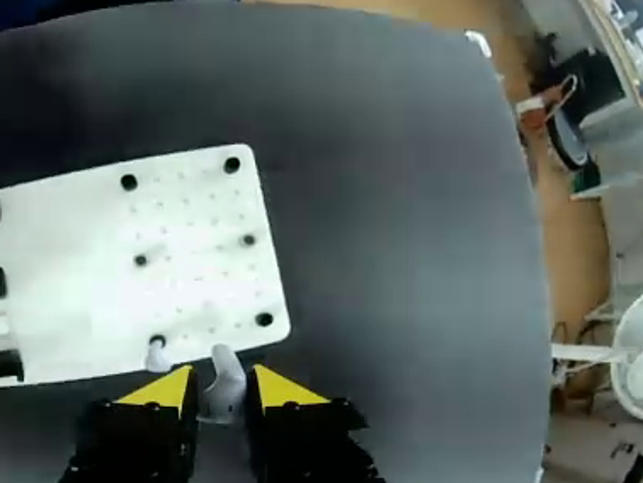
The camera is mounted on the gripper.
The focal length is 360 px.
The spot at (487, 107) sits 421 mm from the camera.
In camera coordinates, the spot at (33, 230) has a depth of 207 mm.
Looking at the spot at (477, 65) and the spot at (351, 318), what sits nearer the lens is the spot at (351, 318).
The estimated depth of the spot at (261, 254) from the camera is 273 mm.
